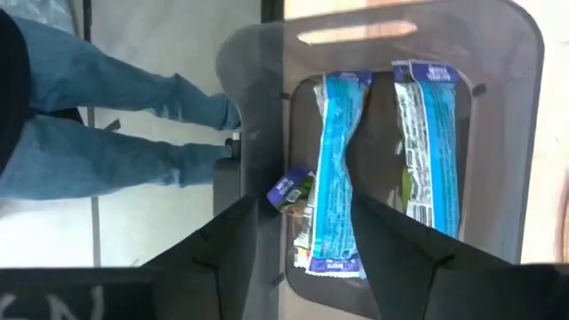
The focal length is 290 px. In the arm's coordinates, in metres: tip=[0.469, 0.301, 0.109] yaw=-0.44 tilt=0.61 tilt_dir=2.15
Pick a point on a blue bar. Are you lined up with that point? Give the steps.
Blue bar: at (338, 151)
Where the gripper would land, going straight down: (373, 178)
Gap right in the image ≈ -0.013 m
Gap up in the image ≈ 0.020 m
Image right, in the arm's axes = (cos(yaw), sin(yaw)) = (cos(-0.44), sin(-0.44)) = (0.905, -0.426)
Image up, in the arm's axes = (-sin(yaw), cos(yaw)) = (0.426, 0.905)
Move = gap right · image right + gap up · image up = -0.013 · (0.905, -0.426) + 0.020 · (0.426, 0.905) = (-0.003, 0.024) m
Goal = tip + move = (0.469, 0.301) + (-0.003, 0.024) = (0.466, 0.325) m
Distance to move = √((-0.003)² + 0.024²) = 0.024 m
Lined up (within 0.02 m)? 0.024 ≥ 0.02, so no
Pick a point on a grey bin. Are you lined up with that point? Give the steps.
Grey bin: at (498, 133)
Where the gripper would land, going straight down: (373, 178)
Gap right in the image ≈ 0.068 m
Gap up in the image ≈ 0.030 m
Image right, in the arm's axes = (cos(yaw), sin(yaw)) = (cos(-0.44), sin(-0.44)) = (0.905, -0.426)
Image up, in the arm's axes = (-sin(yaw), cos(yaw)) = (0.426, 0.905)
Move = gap right · image right + gap up · image up = 0.068 · (0.905, -0.426) + 0.030 · (0.426, 0.905) = (0.074, -0.002) m
Goal = tip + move = (0.469, 0.301) + (0.074, -0.002) = (0.543, 0.299) m
Distance to move = √(0.074² + (-0.002)²) = 0.074 m
Lined up (within 0.02 m)? 0.074 ≥ 0.02, so no
